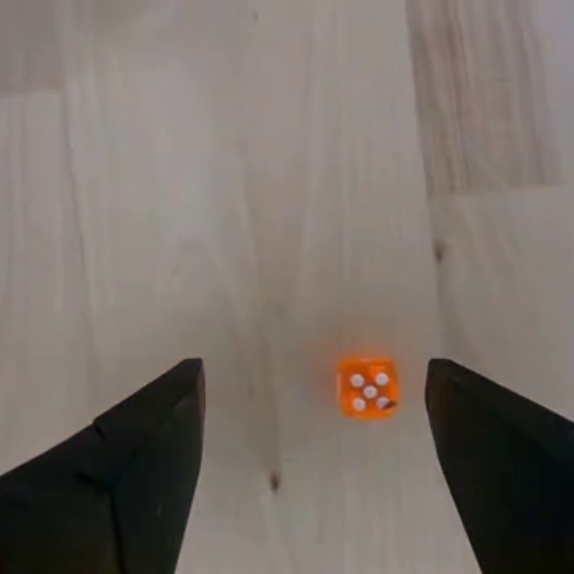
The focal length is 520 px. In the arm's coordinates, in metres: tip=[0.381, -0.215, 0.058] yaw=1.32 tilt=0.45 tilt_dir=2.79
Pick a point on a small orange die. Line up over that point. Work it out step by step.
Small orange die: pixel (365, 375)
Going straight down, the gripper lands at: (292, 374)
Error right in the image ≈ 0.018 m
Error up in the image ≈ 0.001 m
Image right, in the arm's axes = (cos(yaw), sin(yaw)) = (cos(1.32), sin(1.32)) = (0.248, 0.969)
Image up, in the arm's axes = (-sin(yaw), cos(yaw)) = (-0.969, 0.248)
Move = error right * image right + error up * image up = 0.018 * (0.248, 0.969) + 0.001 * (-0.969, 0.248) = (0.003, 0.018) m
Target = tip + move = (0.381, -0.215) + (0.003, 0.018) = (0.384, -0.197) m
Length of the move = sqrt(0.003^2 + 0.018^2) = 0.018 m
Already lined up (within 0.02 m)? 0.018 < 0.02, so yes
